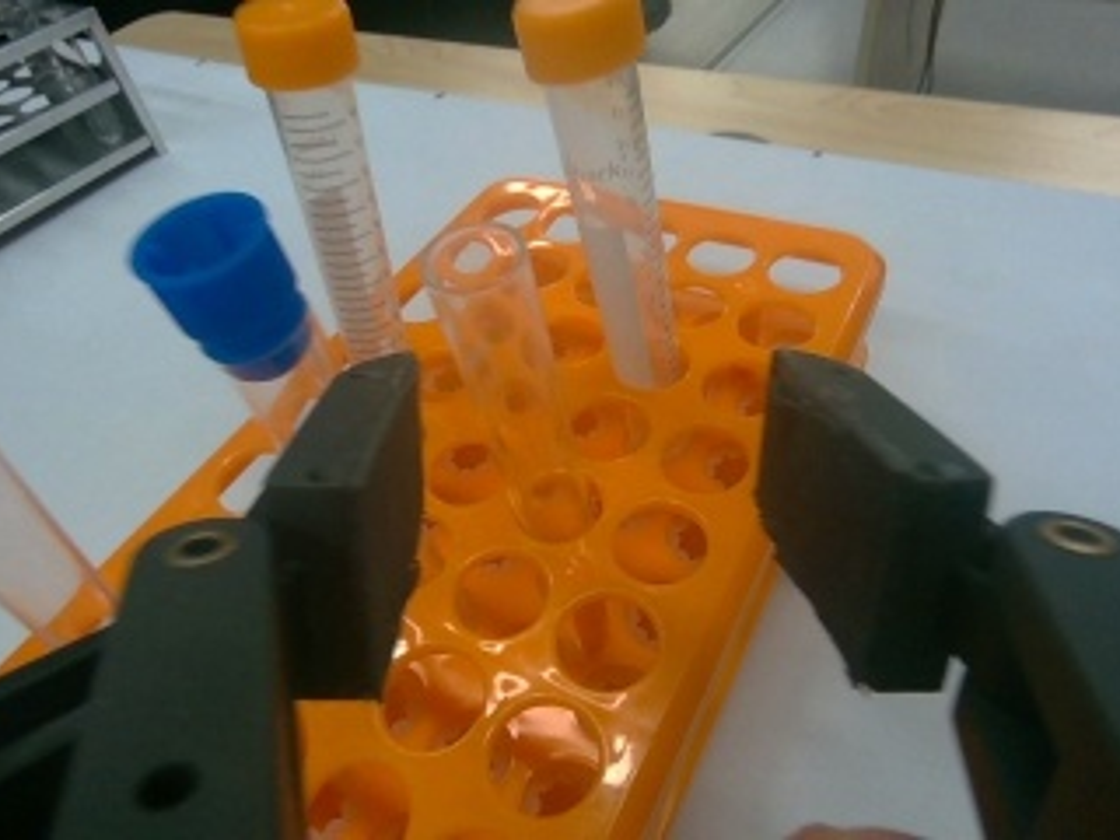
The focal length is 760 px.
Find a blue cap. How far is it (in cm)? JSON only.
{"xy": [211, 264], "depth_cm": 9.1}
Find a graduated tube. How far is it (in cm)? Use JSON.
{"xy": [299, 47], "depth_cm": 13.5}
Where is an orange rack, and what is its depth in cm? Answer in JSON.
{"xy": [530, 736], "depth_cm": 12.6}
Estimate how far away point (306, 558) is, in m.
0.073
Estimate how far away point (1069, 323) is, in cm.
23.3
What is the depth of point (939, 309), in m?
0.245
